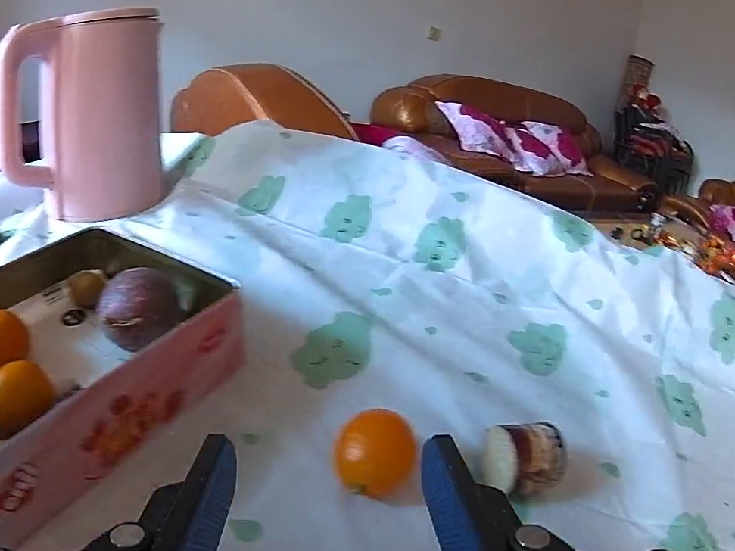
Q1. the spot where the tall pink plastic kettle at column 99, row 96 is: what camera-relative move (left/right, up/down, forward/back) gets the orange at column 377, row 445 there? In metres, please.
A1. Left 0.235 m, then up 0.266 m, then forward 0.174 m

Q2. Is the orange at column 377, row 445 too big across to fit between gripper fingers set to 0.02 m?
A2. Yes

